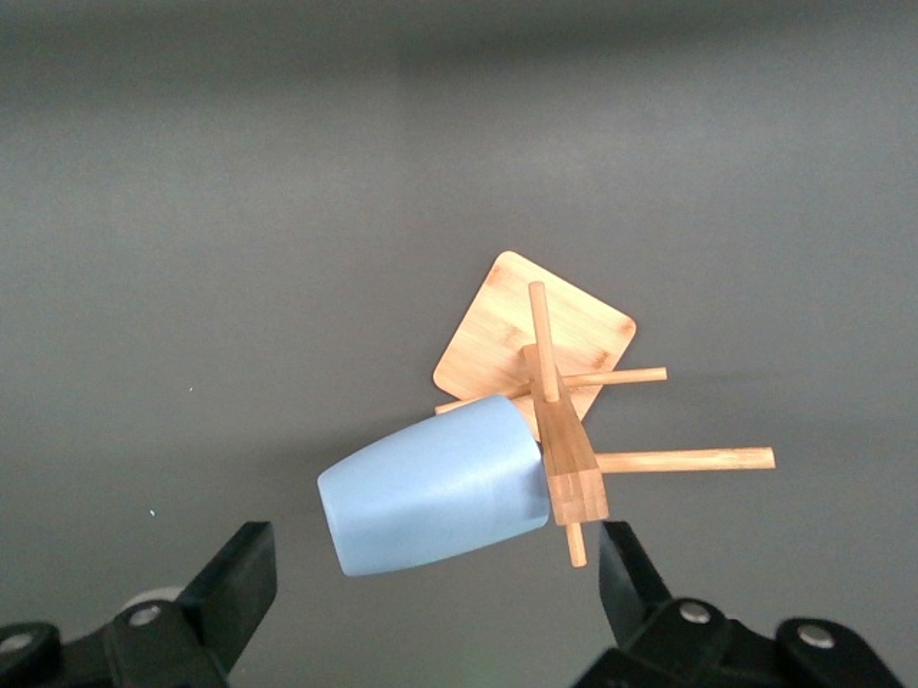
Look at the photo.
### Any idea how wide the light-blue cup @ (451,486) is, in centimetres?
6.8

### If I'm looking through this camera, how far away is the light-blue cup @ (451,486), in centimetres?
26.6

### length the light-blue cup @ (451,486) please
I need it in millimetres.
108

